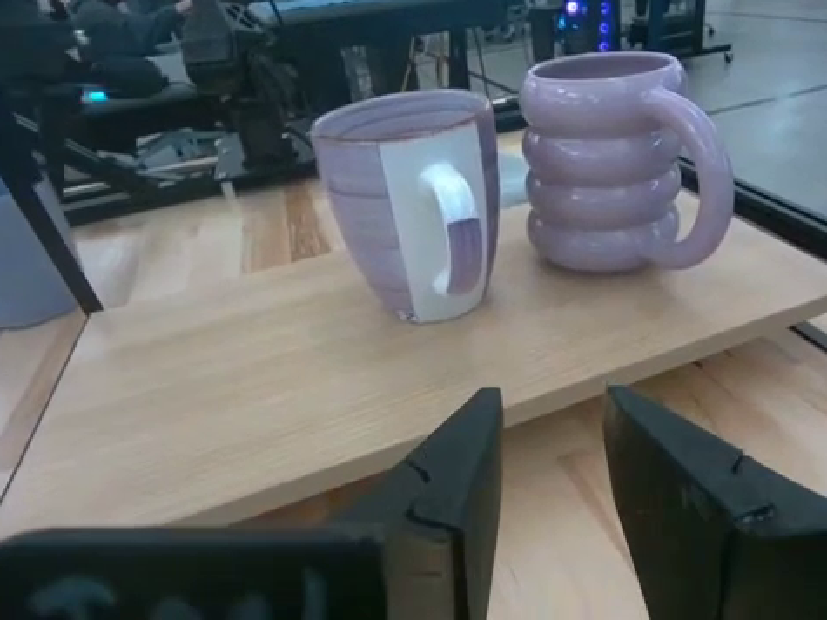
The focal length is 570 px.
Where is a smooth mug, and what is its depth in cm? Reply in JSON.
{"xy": [610, 115], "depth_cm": 26.5}
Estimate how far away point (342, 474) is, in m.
0.23
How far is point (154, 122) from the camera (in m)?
0.84
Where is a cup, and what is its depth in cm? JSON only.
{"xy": [404, 147], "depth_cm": 23.3}
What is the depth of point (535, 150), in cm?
29.9
